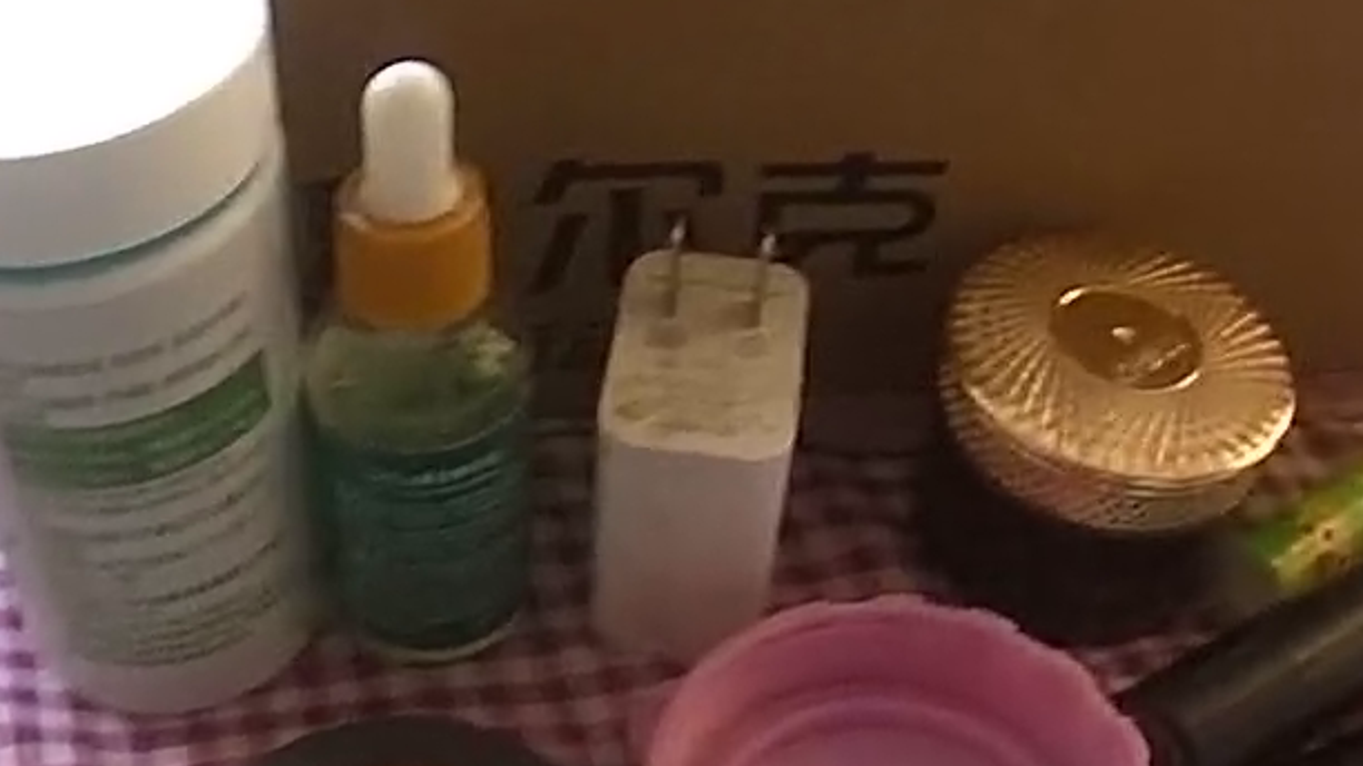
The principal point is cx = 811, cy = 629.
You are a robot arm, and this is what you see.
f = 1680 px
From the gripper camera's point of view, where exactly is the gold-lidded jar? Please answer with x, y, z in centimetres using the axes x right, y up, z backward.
(4.8, 3.1, -24.7)

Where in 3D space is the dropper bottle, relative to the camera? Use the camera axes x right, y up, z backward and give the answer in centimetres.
(-5.0, 2.7, -21.5)

